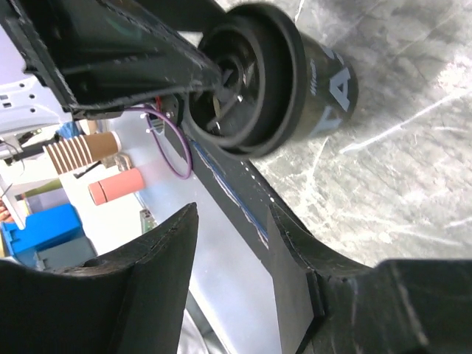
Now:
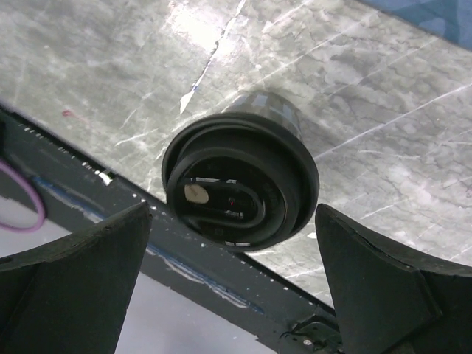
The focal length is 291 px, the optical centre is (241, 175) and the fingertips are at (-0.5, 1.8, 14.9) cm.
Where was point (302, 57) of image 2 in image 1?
[363, 18]
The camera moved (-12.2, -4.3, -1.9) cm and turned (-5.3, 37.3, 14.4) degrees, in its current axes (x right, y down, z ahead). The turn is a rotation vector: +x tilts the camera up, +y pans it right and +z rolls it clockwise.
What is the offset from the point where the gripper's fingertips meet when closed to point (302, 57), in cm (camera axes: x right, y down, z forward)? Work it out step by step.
In image 1: (363, 18)
Lens distortion: small
With the camera's turn undone = (363, 18) rotated by (5.3, -37.3, -14.4) degrees = (119, -20)
Shift in x = 119 - 302 = -183 px
Pixels from centre = 119 - 241 = -122 px
Depth = (focal length * move right - pixels from centre * move ahead) / shift = (291 * (-12.2) - (-122) * (-1.9)) / (-183) = (-3550.2 - 231.8) / (-183) = -3782 / (-183) = 20.7 cm
Right of the camera = (x - centre x) * depth / focal length = (302 - 241) * 20.7 / 291 = 4.3 cm
Down from the camera = (y - centre y) * depth / focal length = (57 - 175) * 20.7 / 291 = -8.4 cm
Offset = (right, down, depth) - fingertips = (4.3, -8.4, 20.7) - (-0.5, 1.8, 14.9) = (4.8, -10.2, 5.8) cm
Between the fingers? no
